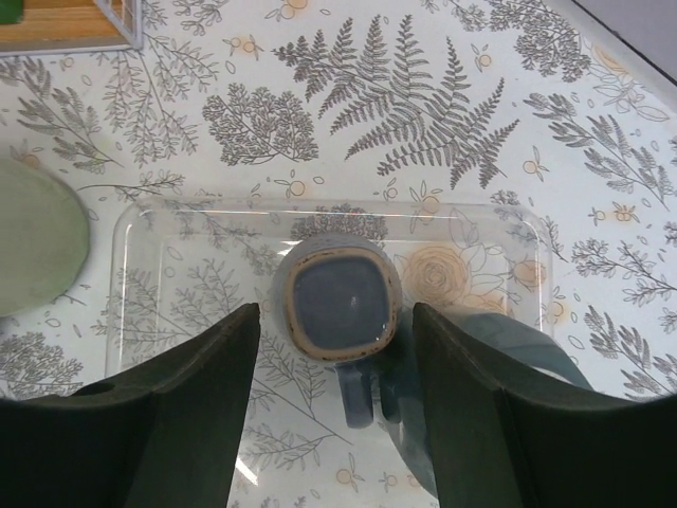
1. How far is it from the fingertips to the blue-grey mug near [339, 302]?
about 0.007 m
